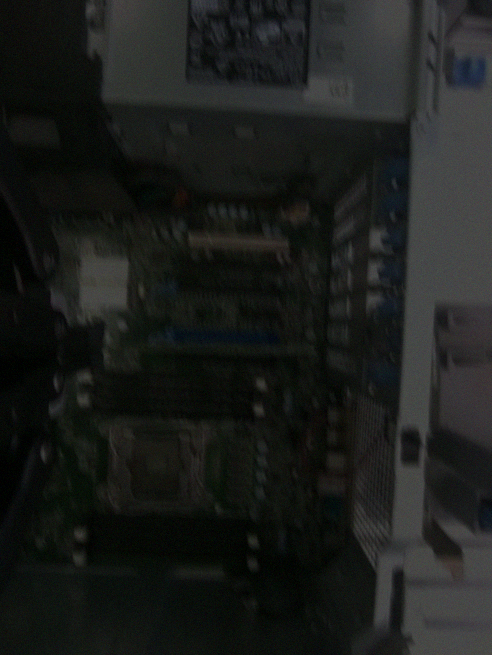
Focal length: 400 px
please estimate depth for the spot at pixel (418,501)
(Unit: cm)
21.1
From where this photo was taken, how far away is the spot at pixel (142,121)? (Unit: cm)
22.9
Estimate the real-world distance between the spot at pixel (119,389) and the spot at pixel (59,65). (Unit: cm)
24.1
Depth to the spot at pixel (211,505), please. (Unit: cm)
35.7
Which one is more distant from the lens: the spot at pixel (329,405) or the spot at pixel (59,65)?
spot at pixel (329,405)
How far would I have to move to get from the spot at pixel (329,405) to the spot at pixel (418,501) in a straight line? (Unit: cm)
15.1
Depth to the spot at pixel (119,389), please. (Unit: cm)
35.3
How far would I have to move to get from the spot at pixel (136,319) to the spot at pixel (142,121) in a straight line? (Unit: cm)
17.1
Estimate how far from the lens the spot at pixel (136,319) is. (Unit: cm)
35.4
